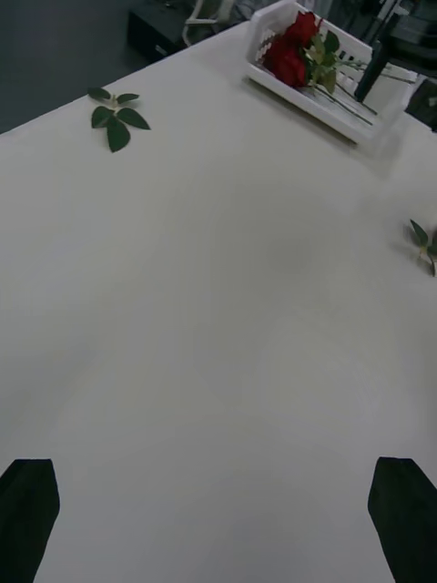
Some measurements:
range to the surface at [253, 173]: 62.8 centimeters
camera depth of the surface at [330, 53]: 81.7 centimeters
the surface at [98, 6] range from camera: 239.2 centimeters
true distance the surface at [155, 91] to the surface at [248, 199]: 29.8 centimeters
estimated depth of the surface at [155, 91]: 67.1 centimeters
nearest pick (the surface at [58, 270], the surface at [248, 199]): The surface at [58, 270]
lens-to-surface at [160, 138] distance: 59.8 centimeters
